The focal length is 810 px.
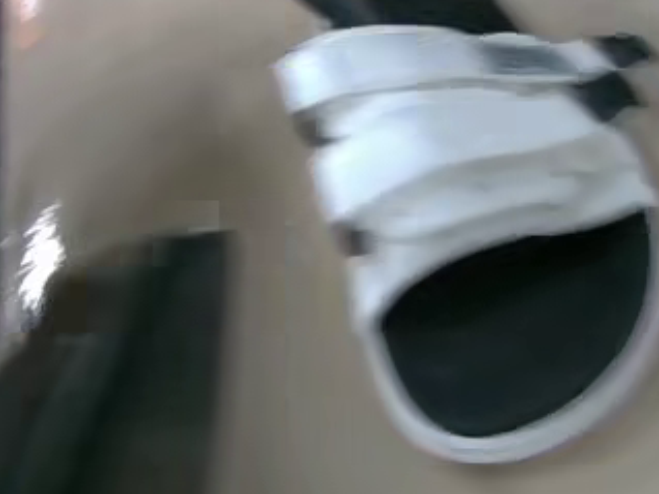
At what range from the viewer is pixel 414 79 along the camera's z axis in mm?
256

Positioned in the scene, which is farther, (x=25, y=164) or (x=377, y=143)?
(x=25, y=164)

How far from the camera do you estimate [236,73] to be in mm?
372

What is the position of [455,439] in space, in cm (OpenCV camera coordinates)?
(3.4, 5.2, 22.1)

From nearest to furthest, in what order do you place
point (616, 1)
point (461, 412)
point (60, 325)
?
point (60, 325), point (461, 412), point (616, 1)

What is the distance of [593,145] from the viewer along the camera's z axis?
0.832 ft

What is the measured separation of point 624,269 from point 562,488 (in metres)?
0.067

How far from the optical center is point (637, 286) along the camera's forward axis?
0.228 meters

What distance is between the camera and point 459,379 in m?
0.230

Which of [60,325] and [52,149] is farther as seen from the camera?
[52,149]

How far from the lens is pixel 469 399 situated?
0.225 meters

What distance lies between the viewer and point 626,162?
255 millimetres

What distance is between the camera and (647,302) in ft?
0.736

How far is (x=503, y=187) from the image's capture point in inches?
9.62

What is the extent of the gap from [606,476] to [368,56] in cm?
14.6

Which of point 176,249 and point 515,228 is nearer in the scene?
point 176,249

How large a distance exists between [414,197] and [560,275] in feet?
0.163

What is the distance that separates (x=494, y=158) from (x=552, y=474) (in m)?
0.092

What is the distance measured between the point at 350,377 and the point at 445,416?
1.32 inches

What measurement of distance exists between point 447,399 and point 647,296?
0.212 feet

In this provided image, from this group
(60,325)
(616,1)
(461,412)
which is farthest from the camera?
(616,1)

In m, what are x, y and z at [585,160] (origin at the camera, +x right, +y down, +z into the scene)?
(0.082, -0.028, 0.251)

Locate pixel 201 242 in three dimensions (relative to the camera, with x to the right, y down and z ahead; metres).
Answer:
(-0.014, -0.001, 0.093)
